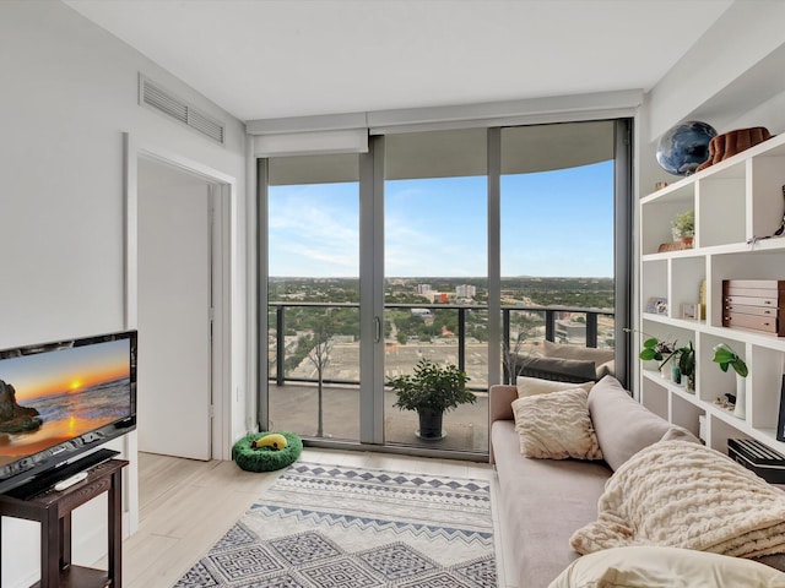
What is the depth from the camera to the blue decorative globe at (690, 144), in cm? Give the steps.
Edges: (656, 148), (709, 148)
Real size across the view ≈ 27.7 cm
Size in the image = 709 - 656 = 53 px
Focal length ≈ 440 px
Depth = focal length * real size / size in the image = 440 * 27.7 / 53 = 230.0 cm
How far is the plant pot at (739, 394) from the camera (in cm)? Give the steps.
Edges: (740, 375), (739, 418)
Real size across the view ≈ 18.3 cm
Size in the image = sqrt((740 - 739)^2 + (418 - 375)^2) = 43 px
Depth = focal length * real size / size in the image = 440 * 18.3 / 43 = 187.3 cm
